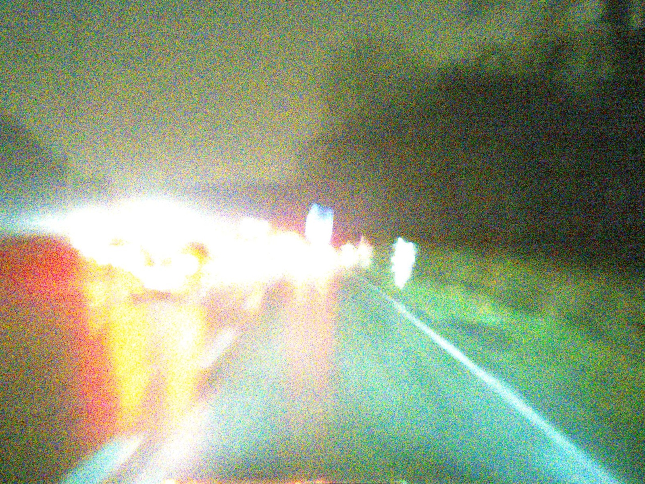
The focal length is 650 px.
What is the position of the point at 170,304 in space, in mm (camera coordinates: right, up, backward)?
(-3279, -1278, -14172)

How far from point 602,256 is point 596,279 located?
0.40 meters

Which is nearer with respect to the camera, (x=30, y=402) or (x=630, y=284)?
(x=30, y=402)

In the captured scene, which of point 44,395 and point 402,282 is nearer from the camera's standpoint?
point 44,395

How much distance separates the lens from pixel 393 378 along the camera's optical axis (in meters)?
7.35

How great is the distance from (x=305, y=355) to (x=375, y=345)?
1394mm

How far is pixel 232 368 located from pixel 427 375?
7.51 ft

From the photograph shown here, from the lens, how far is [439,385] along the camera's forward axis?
686cm

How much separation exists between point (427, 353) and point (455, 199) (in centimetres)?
1903

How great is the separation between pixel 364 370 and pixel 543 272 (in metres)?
8.37

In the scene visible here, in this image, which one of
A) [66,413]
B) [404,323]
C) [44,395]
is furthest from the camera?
[404,323]

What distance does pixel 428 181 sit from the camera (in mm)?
36765

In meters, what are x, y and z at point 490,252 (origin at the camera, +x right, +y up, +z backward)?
(5.21, -0.31, -20.03)

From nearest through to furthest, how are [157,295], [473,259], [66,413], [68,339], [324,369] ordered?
[66,413], [324,369], [68,339], [157,295], [473,259]

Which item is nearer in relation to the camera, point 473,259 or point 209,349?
point 209,349

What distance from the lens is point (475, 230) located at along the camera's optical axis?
24387 millimetres

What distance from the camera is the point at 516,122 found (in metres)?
33.9

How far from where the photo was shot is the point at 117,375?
24.1ft

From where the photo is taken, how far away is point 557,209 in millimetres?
14919

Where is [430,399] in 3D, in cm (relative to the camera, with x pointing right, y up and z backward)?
(108, -150, -649)

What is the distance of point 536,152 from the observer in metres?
25.7

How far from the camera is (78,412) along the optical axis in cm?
585

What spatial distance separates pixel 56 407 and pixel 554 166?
23263 mm
